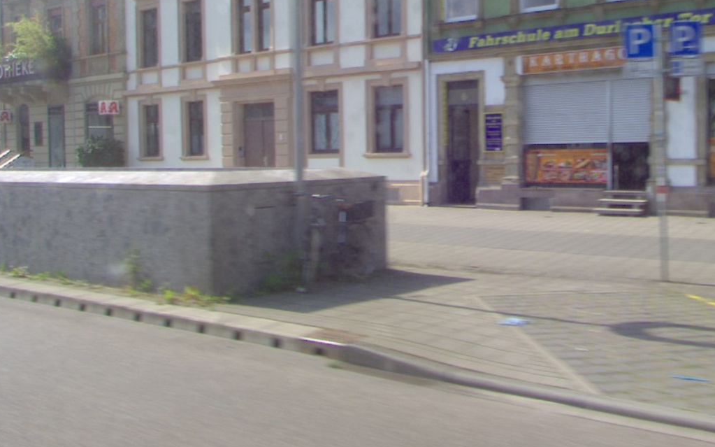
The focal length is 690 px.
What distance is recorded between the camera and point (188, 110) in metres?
27.8

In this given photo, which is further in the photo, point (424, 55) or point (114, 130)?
point (114, 130)

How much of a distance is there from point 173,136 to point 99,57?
5.35 m

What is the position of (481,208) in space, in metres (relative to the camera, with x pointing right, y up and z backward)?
(3.32, 0.37, -18.00)

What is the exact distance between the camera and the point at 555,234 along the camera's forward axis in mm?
13251

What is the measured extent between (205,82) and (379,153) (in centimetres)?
759

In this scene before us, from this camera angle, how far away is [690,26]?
46.3ft

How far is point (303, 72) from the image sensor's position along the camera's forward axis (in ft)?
72.0

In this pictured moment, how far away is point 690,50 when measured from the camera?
14.3 meters

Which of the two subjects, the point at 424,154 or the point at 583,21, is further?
the point at 424,154

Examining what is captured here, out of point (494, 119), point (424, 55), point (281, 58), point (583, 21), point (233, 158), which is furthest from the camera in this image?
point (233, 158)

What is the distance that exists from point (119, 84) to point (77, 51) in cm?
302

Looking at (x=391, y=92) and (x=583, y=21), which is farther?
(x=391, y=92)

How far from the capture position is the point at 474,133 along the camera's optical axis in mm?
18147

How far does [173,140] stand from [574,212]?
16.3 meters

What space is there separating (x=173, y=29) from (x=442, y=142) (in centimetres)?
1221

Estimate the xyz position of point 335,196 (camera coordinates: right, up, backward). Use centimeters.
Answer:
(-28, 38, -1003)

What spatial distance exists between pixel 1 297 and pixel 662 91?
13130 mm

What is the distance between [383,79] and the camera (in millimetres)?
20004

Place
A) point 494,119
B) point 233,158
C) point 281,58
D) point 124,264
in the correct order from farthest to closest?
point 233,158, point 281,58, point 494,119, point 124,264

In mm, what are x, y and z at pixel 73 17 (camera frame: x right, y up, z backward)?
(-11680, 8316, -30128)

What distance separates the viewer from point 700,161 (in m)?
14.7

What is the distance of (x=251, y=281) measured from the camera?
8775 mm
